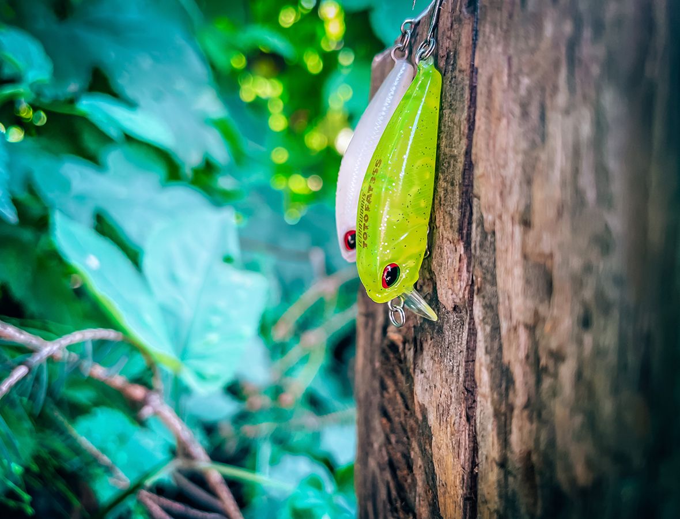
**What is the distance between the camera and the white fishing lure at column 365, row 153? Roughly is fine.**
8 cm

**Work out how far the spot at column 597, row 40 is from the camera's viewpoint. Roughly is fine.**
6 cm

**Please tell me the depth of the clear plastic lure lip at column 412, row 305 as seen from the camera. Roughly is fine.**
8 cm

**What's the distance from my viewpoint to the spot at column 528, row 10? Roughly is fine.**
6 cm

